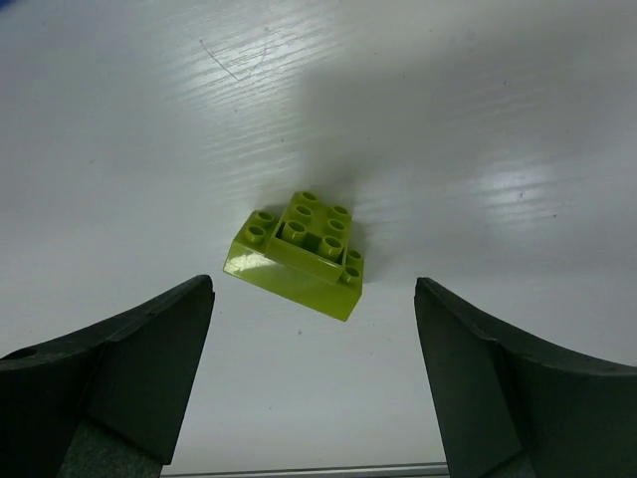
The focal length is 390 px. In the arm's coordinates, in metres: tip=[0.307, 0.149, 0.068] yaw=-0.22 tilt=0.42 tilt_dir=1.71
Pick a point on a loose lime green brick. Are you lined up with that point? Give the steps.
Loose lime green brick: pixel (298, 254)
Going straight down, the gripper lands at: (318, 266)
Offset right in the image: about -0.008 m
Offset up in the image: about 0.004 m
Image right, in the arm's axes = (cos(yaw), sin(yaw)) = (cos(-0.22), sin(-0.22)) = (0.976, -0.218)
Image up, in the arm's axes = (-sin(yaw), cos(yaw)) = (0.218, 0.976)
Move = offset right * image right + offset up * image up = -0.008 * (0.976, -0.218) + 0.004 * (0.218, 0.976) = (-0.007, 0.006) m
New position = tip + move = (0.307, 0.149) + (-0.007, 0.006) = (0.300, 0.155) m
Length of the move = sqrt((-0.007)^2 + 0.006^2) = 0.009 m
Lined up (within 0.02 m)? 0.009 < 0.02, so yes
